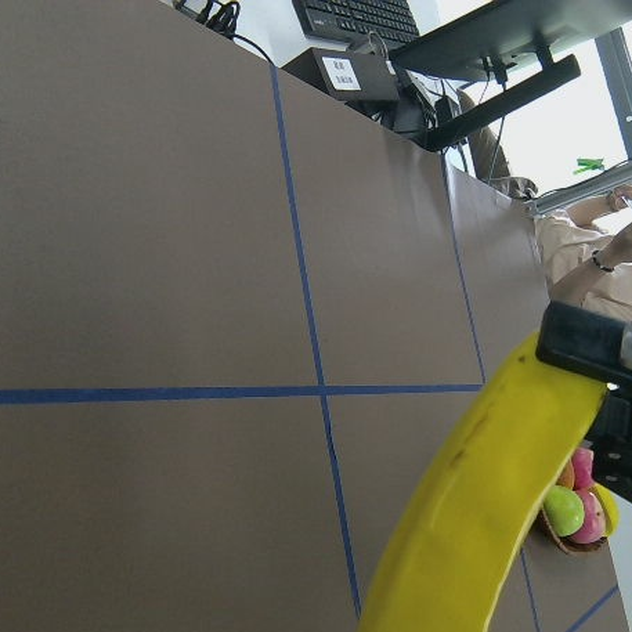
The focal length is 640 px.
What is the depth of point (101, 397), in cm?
47.9
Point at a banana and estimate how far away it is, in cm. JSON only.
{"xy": [459, 533], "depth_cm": 19.7}
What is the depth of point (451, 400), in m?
0.904
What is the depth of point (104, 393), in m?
0.482
